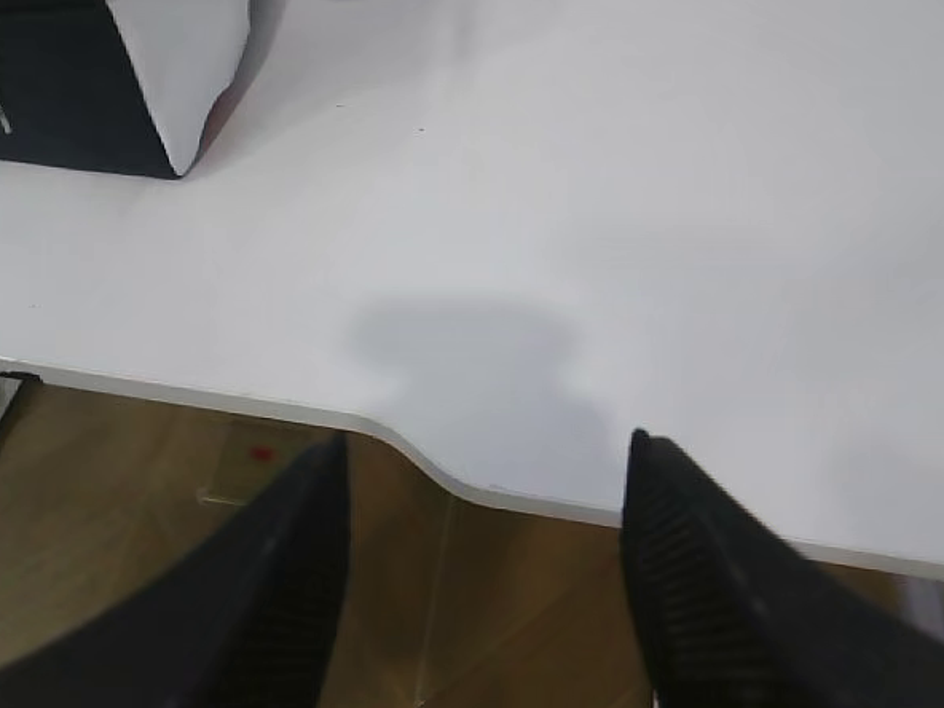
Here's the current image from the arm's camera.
1. Is the gap between the fingertips and the bag near (x=104, y=67) smaller than 51 centimeters? Return JSON.
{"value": true}
